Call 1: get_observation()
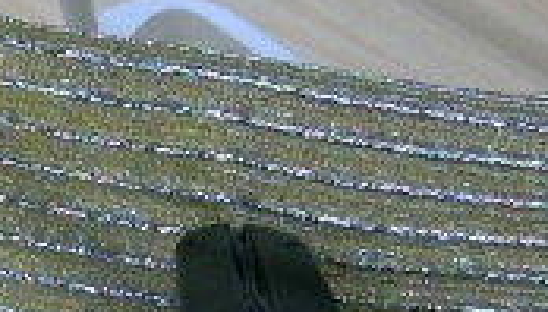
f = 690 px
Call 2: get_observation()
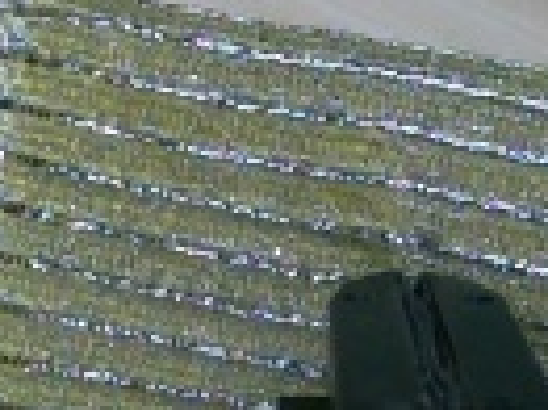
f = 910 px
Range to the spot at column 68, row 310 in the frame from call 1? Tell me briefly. Maybe 113mm.
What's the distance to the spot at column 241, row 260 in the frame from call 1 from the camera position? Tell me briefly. It's 103mm away.
